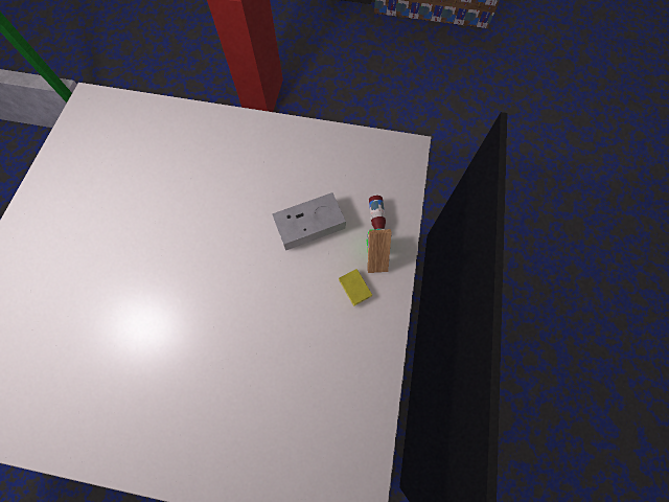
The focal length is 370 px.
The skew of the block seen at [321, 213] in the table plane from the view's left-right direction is 22 deg.
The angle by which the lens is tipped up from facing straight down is 21 deg.
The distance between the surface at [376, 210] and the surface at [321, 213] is 166 mm.
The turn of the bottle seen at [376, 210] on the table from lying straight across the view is 86 deg.
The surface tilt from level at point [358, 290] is 0 deg.
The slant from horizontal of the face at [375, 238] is 60 deg.
